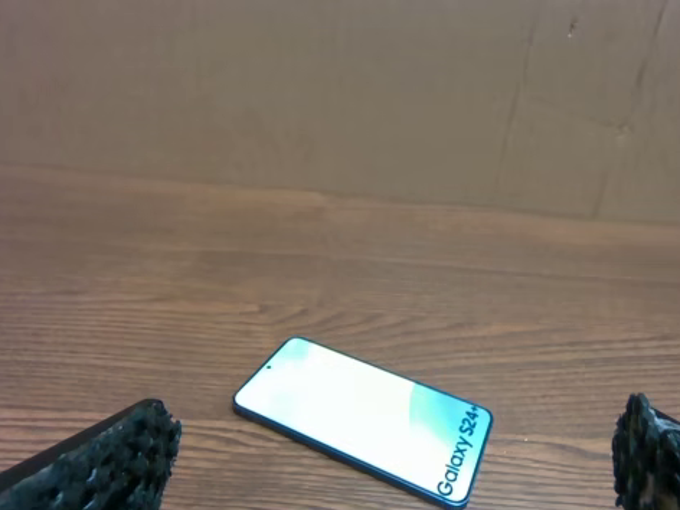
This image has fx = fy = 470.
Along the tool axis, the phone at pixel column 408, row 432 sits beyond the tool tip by 14.2 centimetres.
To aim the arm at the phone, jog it 0.4 centimetres to the right and 15.1 centimetres down.
